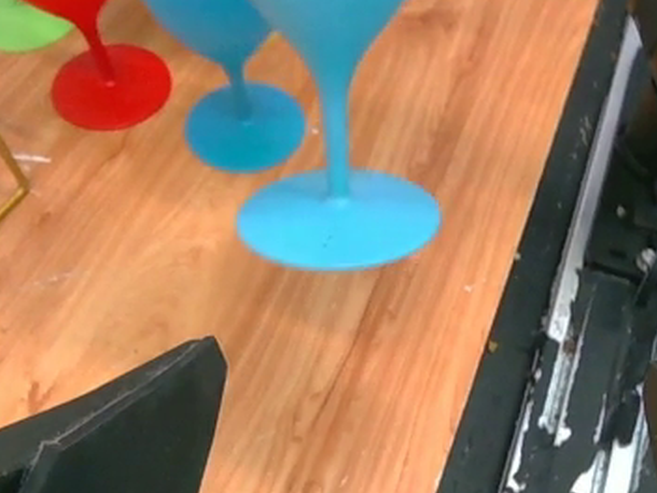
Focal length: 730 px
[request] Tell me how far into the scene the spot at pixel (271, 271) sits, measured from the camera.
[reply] ~41.8 cm
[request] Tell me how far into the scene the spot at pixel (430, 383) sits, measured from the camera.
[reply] ~37.8 cm
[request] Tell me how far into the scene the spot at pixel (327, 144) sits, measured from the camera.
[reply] ~26.1 cm
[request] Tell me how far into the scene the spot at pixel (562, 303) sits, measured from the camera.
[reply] ~40.4 cm
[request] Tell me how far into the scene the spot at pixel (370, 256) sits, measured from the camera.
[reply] ~24.6 cm
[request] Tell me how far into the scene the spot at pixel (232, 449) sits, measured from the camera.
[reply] ~36.3 cm
